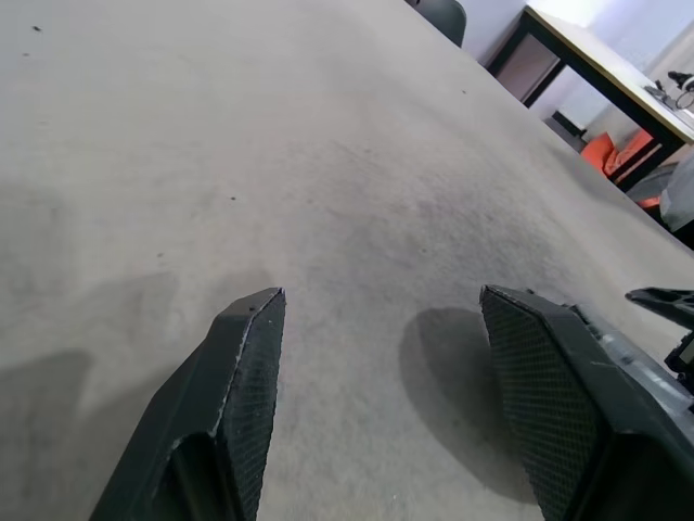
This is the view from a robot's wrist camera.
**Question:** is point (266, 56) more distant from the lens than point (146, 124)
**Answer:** Yes.

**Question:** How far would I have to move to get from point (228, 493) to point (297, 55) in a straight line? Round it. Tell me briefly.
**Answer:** approx 32cm

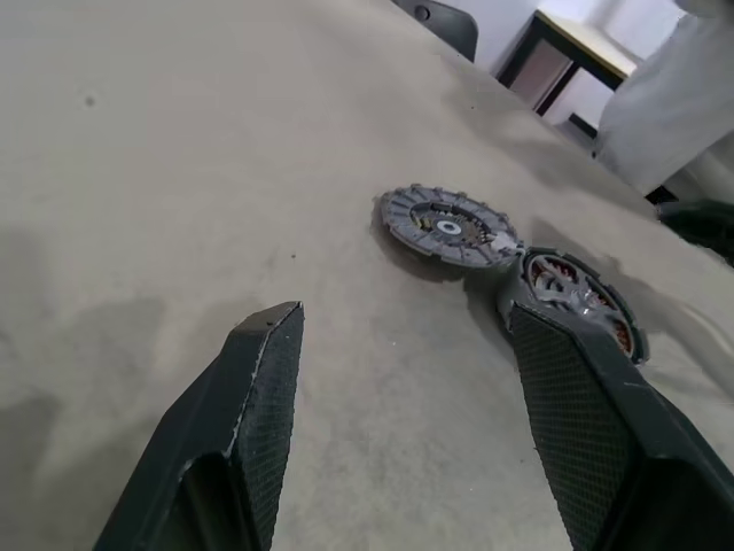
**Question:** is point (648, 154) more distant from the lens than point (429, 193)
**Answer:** Yes.

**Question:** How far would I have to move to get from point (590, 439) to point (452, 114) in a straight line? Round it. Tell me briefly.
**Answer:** approx 42cm

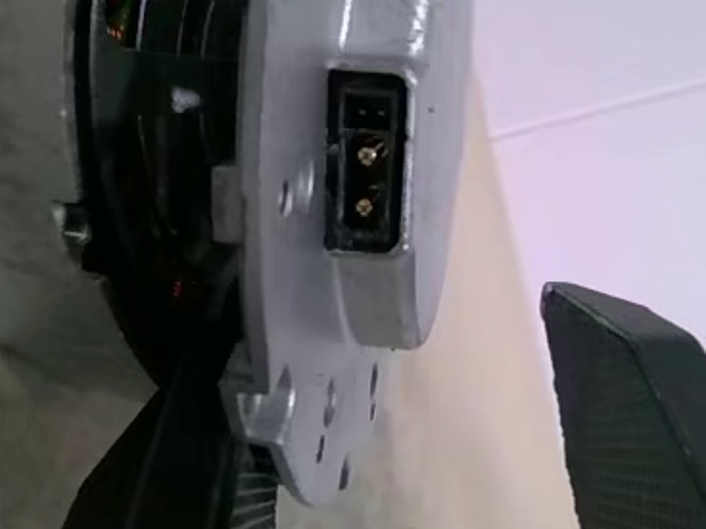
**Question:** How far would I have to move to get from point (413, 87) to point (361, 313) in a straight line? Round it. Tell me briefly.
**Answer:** approx 3cm

